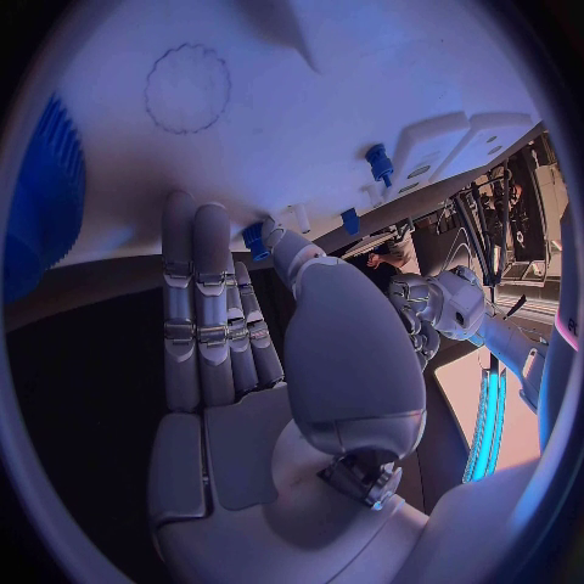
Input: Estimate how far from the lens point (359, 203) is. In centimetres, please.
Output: It's about 17.2 cm away.
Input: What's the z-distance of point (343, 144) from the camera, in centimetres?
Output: It's roughly 7.1 cm from the lens.
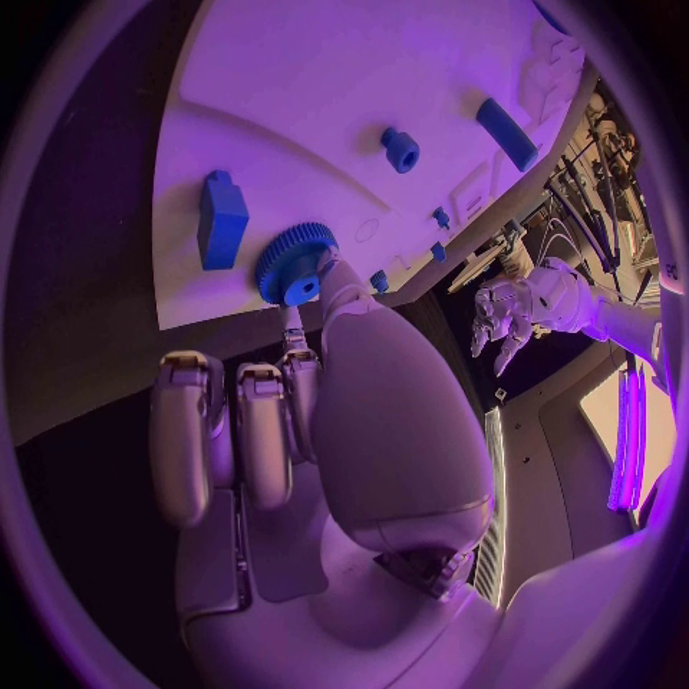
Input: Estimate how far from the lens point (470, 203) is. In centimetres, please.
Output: It's about 18.1 cm away.
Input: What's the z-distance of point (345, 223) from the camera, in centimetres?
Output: It's roughly 12.9 cm from the lens.
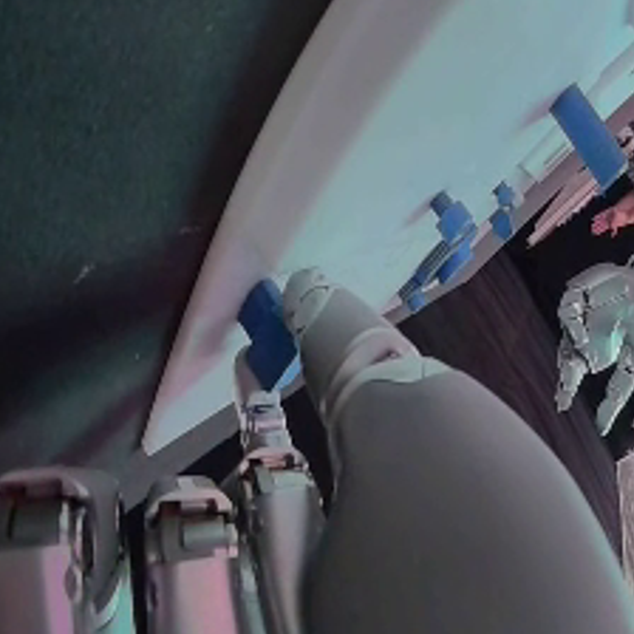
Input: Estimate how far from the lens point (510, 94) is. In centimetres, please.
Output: It's about 10.7 cm away.
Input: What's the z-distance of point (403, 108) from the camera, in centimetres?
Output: It's roughly 7.8 cm from the lens.
